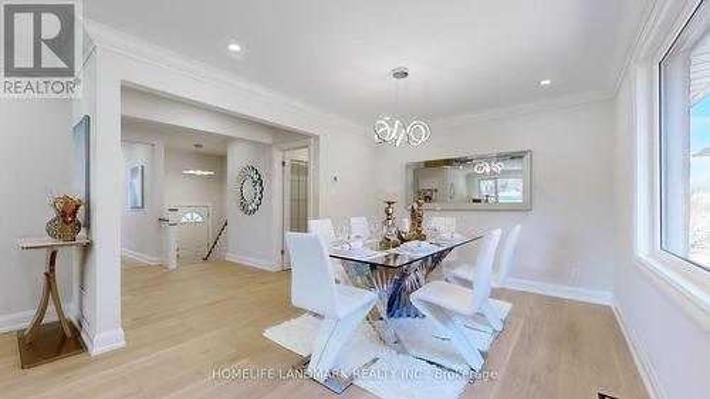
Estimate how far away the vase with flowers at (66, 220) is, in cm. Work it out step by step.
Opposite edges: (64, 194), (64, 241)
Physical span ≈ 36.2 cm
Span in the image = 241 - 194 = 47 px
Focal length ≈ 300 px
Distance = focal length · physical span / span in the image = 300 · 36.2 / 47 = 231.1 cm
